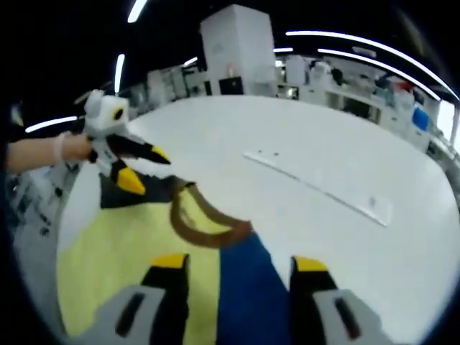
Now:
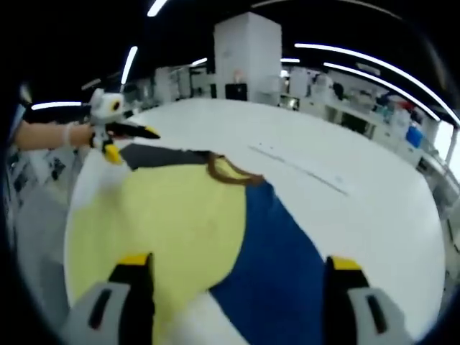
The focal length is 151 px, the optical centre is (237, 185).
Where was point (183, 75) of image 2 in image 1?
[176, 76]
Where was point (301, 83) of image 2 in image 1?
[298, 71]
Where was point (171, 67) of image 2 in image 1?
[162, 70]
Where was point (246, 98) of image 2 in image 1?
[242, 92]
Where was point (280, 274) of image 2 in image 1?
out of view
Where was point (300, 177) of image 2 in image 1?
[319, 205]
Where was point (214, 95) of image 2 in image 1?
[209, 93]
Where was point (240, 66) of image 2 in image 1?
[232, 60]
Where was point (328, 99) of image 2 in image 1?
[327, 85]
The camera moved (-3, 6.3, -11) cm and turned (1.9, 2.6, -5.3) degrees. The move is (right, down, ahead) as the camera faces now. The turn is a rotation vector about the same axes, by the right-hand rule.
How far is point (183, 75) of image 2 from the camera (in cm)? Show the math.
Match in image 1: (176, 76)
Lens distortion: too large to triangulate
Depth ≈ 454.0 cm
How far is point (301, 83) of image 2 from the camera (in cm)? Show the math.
Match in image 1: (298, 71)
Lens distortion: too large to triangulate
Depth ≈ 173.6 cm
